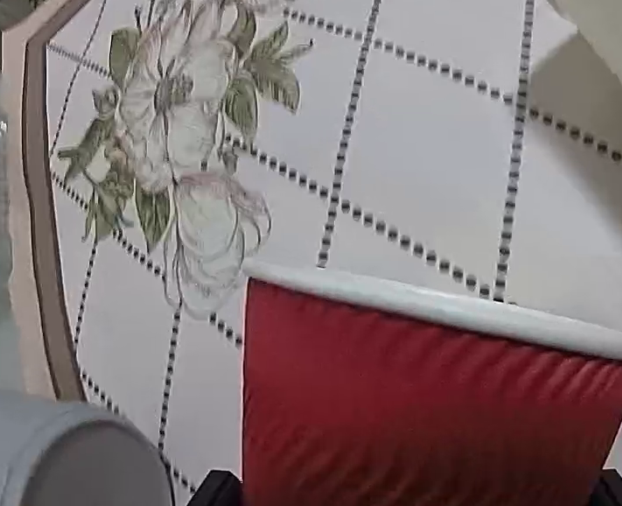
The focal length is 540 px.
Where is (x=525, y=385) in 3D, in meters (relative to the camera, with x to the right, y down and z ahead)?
(0.028, 0.017, 0.065)

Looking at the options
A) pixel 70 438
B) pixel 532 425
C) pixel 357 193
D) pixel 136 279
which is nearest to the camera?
pixel 532 425

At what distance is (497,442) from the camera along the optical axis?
0.066 meters

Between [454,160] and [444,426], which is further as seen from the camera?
[454,160]

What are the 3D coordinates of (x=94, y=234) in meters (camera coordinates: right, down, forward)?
(-0.097, -0.011, 0.227)

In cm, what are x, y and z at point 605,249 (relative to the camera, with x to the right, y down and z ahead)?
(8.2, -0.3, 13.5)

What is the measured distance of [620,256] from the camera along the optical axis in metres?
0.133

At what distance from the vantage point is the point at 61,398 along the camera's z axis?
216 mm

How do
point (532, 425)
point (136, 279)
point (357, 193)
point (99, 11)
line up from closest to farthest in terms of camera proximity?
point (532, 425)
point (357, 193)
point (136, 279)
point (99, 11)

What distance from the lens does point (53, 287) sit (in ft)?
0.764

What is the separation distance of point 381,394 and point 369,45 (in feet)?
0.491

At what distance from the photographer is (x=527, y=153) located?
0.151m

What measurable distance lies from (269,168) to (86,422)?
0.344 ft

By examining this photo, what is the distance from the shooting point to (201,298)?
192mm

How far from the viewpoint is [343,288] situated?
2.81 inches

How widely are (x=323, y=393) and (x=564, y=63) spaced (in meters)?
0.138

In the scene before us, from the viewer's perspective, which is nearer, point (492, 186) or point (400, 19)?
point (492, 186)

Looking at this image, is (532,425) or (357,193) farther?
(357,193)

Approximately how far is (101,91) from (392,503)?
24.6 cm

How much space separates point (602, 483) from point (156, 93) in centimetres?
22.4

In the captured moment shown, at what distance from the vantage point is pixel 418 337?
0.066m

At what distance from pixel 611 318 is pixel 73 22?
1.054 ft

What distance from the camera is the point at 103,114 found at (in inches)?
9.59
